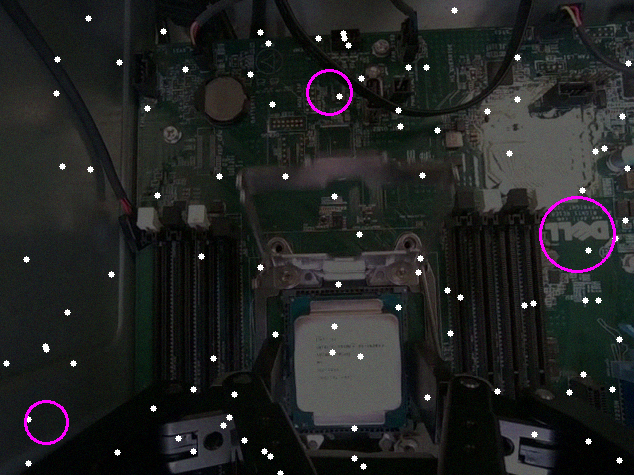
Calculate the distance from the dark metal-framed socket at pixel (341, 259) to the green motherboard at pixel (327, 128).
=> About 5.9 centimetres.
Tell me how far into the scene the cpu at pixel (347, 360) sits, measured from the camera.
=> About 15.6 centimetres.
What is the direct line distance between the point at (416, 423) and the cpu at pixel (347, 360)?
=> About 3.8 centimetres.
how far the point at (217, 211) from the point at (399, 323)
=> About 9.1 centimetres.
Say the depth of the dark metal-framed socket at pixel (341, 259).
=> About 16.1 centimetres.
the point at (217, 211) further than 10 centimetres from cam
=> Yes.
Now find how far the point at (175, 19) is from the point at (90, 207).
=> About 8.5 centimetres.
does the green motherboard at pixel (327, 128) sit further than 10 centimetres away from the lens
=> Yes.
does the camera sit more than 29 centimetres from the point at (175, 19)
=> No.
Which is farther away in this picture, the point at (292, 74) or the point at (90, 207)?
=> The point at (292, 74).
